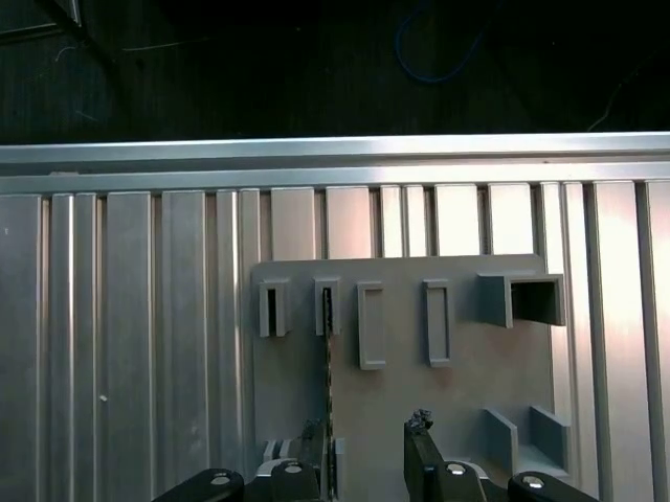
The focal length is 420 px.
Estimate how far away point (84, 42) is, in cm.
106.8
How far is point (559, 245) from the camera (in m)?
0.30
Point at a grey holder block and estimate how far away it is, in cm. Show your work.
Position in the image: (531, 297)
Endpoints: (479, 301), (564, 301)
Size in pixels = 564 - 479 = 85 px
Physical size ~ 5.3 cm
Depth = focal length * physical size / size in pixels = 420 * 5.3 / 85 = 26.2 cm
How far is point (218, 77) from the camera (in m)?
1.11
